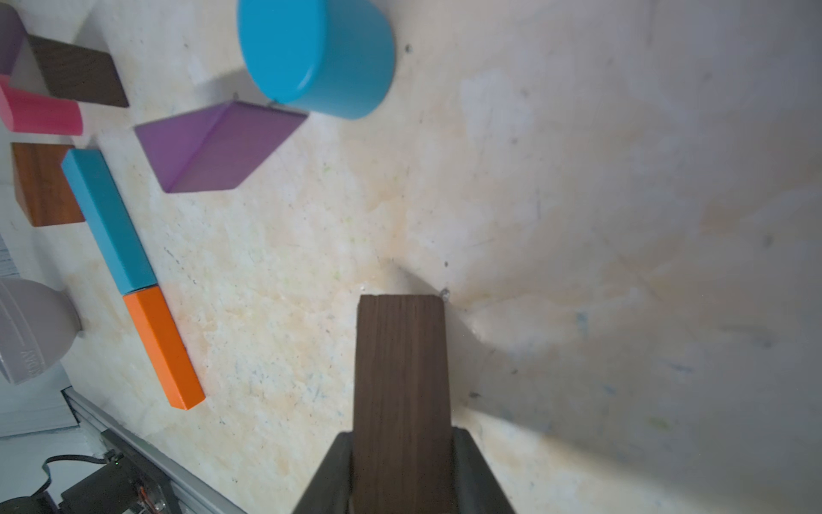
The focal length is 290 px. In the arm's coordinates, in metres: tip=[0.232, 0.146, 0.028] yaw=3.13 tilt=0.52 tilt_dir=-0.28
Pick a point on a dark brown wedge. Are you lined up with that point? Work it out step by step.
Dark brown wedge: pixel (399, 364)
Going straight down, the gripper lands at: (407, 437)
Error right in the image ≈ -0.002 m
Error up in the image ≈ 0.027 m
Image right, in the arm's axes = (cos(yaw), sin(yaw)) = (cos(3.13), sin(3.13)) = (-1.000, 0.012)
Image up, in the arm's axes = (-sin(yaw), cos(yaw)) = (-0.012, -1.000)
Move = error right * image right + error up * image up = -0.002 * (-1.000, 0.012) + 0.027 * (-0.012, -1.000) = (0.002, -0.027) m
Goal = tip + move = (0.232, 0.146) + (0.002, -0.027) = (0.234, 0.119) m
Length of the move = sqrt(0.002^2 + (-0.027)^2) = 0.027 m
Lined up (within 0.02 m)? 0.027 >= 0.02, so no
